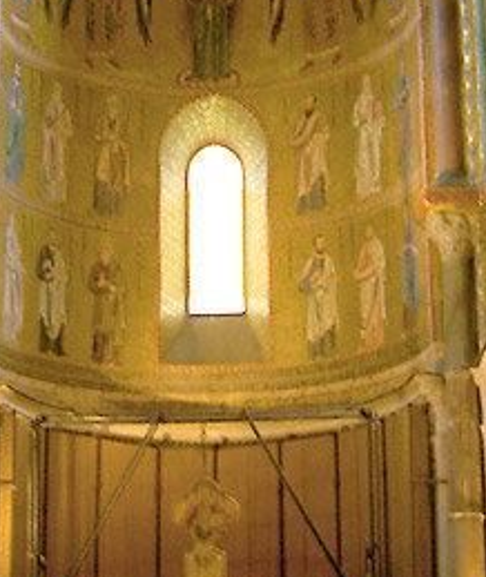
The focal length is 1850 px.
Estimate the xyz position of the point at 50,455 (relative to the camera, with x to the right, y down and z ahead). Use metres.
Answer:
(-2.95, 2.55, 28.45)

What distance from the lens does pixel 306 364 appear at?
29.6m

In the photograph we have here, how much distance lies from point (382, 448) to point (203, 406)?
3255 mm

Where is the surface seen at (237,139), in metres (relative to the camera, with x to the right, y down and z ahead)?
(-0.09, -2.52, 31.09)

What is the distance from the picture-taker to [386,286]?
28.7 meters

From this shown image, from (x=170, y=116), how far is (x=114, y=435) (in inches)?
219

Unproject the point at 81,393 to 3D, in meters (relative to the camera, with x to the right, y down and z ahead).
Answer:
(-2.55, 1.65, 29.29)

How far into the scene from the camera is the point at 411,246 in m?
28.2

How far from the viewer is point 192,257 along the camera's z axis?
30946 millimetres

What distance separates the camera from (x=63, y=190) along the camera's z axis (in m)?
29.9

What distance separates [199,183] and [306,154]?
2.01 m

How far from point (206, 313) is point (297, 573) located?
15.0ft

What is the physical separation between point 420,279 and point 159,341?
16.0 feet

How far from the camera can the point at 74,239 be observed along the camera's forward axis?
1178 inches

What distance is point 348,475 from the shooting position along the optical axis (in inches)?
1125

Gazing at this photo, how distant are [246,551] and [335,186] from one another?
5984mm

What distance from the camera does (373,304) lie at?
2889cm

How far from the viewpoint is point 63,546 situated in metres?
28.5
